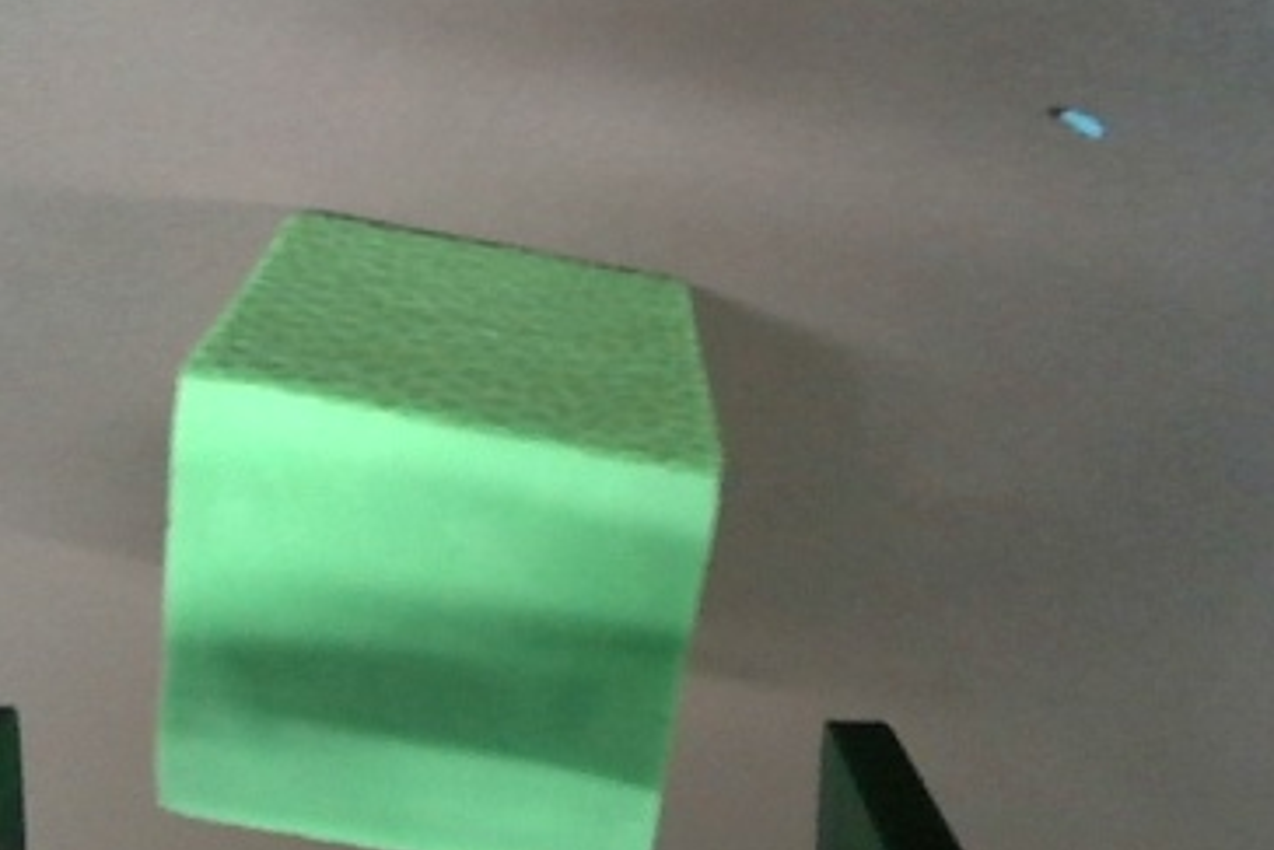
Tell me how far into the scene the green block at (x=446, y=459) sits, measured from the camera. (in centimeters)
The camera is separated from the green block at (x=446, y=459) by 14.8 centimeters.

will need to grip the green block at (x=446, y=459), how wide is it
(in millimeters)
Edge to edge, the green block at (x=446, y=459) spans 59 millimeters.

